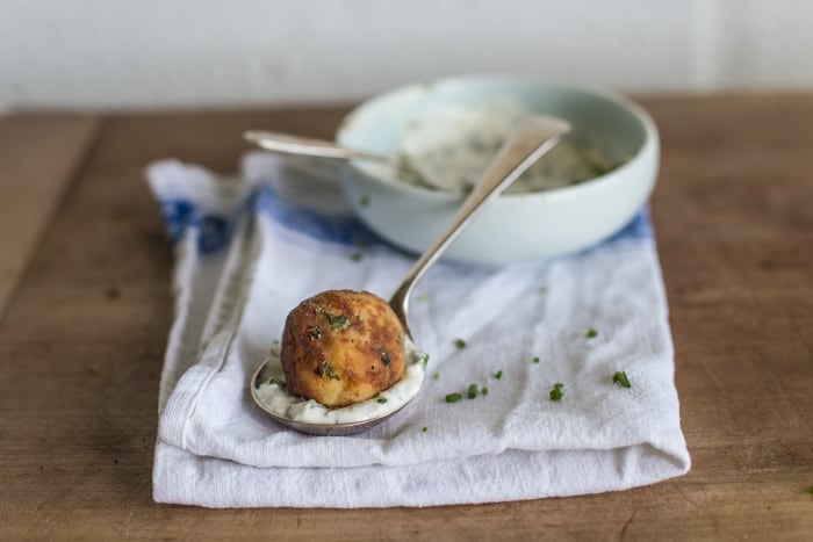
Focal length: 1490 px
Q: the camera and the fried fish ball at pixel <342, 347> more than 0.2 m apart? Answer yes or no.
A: Yes.
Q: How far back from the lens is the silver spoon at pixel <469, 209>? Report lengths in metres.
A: 0.514
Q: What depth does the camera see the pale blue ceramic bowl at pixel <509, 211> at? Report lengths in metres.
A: 0.518
